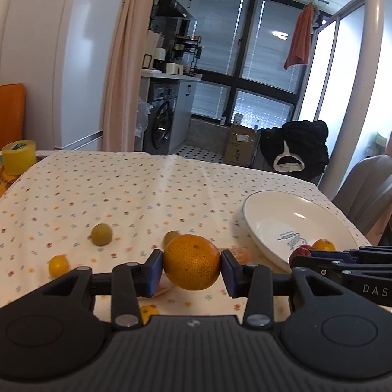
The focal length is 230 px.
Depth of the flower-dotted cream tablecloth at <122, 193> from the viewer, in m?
0.360 m

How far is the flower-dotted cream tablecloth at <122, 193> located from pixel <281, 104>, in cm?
268.7 cm

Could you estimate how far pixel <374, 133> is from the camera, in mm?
1012 mm

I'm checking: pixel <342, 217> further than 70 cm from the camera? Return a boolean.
False

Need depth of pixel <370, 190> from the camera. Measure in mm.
924 mm

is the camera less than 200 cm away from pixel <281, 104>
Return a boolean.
False

